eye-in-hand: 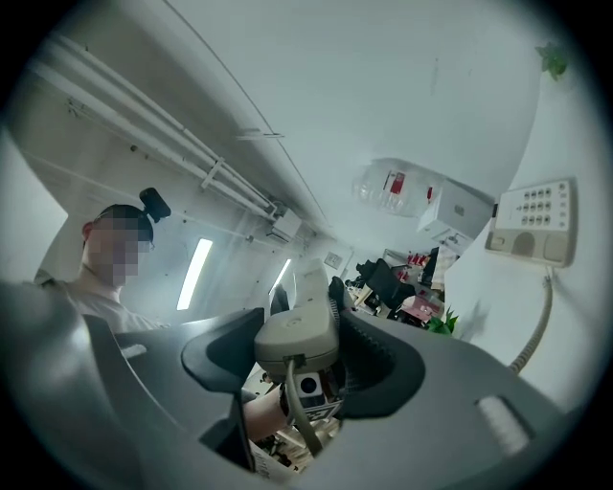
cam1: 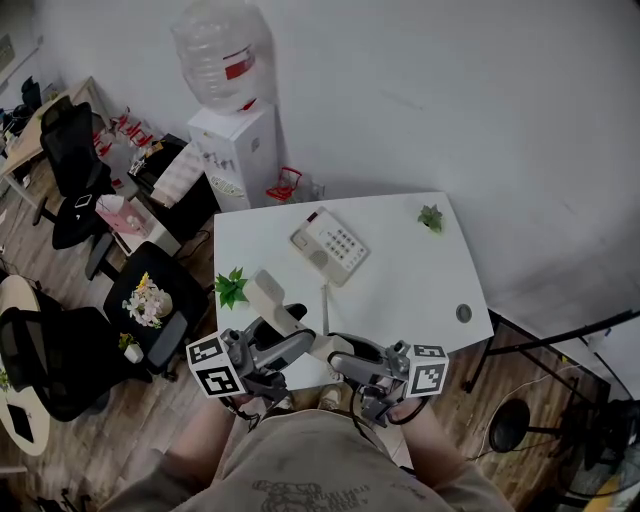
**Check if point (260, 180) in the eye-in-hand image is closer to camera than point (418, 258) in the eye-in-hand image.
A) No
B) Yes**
A

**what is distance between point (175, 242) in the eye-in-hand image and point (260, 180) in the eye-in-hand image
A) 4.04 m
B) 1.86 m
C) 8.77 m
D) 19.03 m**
B

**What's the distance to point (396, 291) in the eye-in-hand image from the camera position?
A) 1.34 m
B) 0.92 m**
A

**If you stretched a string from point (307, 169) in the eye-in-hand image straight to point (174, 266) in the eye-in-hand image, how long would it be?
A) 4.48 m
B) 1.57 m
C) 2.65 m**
C

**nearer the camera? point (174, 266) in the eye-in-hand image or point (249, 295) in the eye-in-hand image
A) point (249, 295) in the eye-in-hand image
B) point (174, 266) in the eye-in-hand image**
B

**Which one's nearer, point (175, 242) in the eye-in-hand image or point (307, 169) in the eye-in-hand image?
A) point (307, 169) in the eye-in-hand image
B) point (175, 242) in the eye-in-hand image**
A

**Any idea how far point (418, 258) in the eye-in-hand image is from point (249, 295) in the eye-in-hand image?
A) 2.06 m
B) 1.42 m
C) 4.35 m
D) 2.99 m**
C

